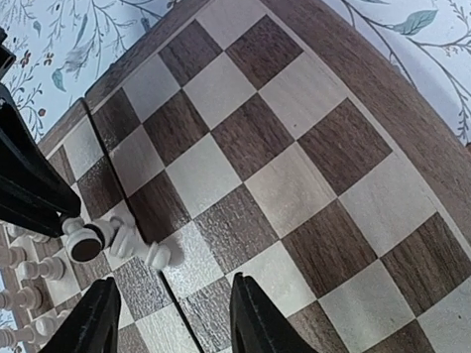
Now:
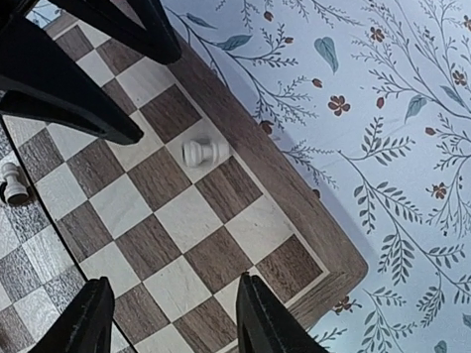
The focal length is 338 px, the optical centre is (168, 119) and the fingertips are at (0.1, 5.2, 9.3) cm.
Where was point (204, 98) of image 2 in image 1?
[394, 119]
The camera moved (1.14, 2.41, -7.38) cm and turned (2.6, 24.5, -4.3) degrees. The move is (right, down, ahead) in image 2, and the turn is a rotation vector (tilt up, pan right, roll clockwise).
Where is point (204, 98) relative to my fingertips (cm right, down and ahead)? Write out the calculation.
Same point in image 1: (394, 119)
Lens distortion: noticeable, but triangulation still works here
Corrected for the turn = (394, 119) rotated by (-2.6, -24.5, 4.3) degrees = (222, 143)
Parallax in y = 143 - 98 = 45 px
Pixels from centre = 143 - 119 = 24 px
Depth = (focal length * move down - pixels from centre * move ahead) / parallax = (338 * 2.41 - 24 * (-7.38)) / 45 = (814.58 - (-177.12)) / 45 = 991.7 / 45 = 22.0 cm
Right of the camera = (x - centre x) * depth / focal length = (204 - 168) * 22.0 / 338 = 2.3 cm
Down from the camera = (y - centre y) * depth / focal length = (98 - 119) * 22.0 / 338 = -1.4 cm
From the fingertips = (right, down, depth) - fingertips = (2.3, -1.4, 22.0) - (0.1, 5.2, 9.3) = (2.2, -6.6, 12.7) cm
Would closing now pinch that exact spot? no
